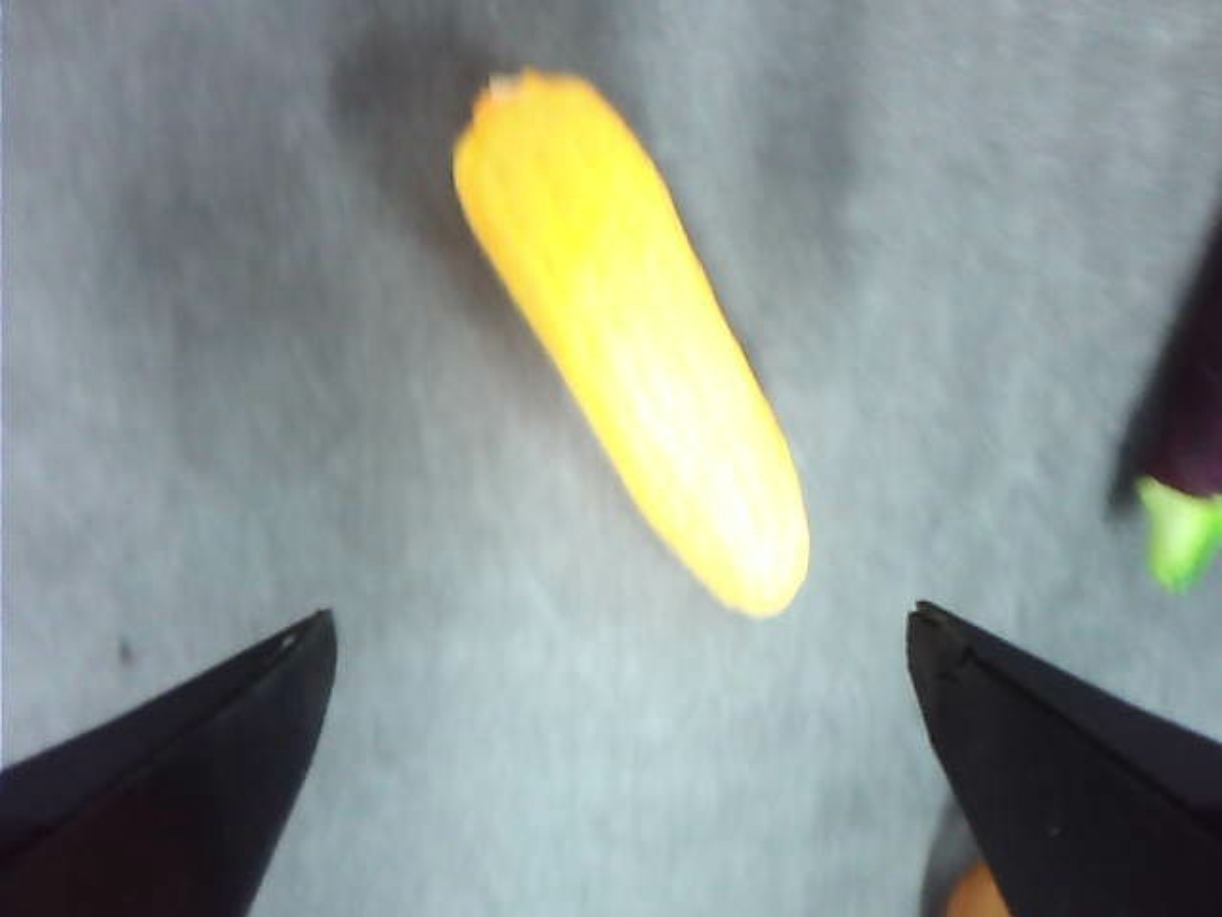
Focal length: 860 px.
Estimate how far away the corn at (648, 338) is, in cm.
19.3
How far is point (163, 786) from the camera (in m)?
0.090
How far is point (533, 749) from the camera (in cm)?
23.4
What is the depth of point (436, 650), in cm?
22.5
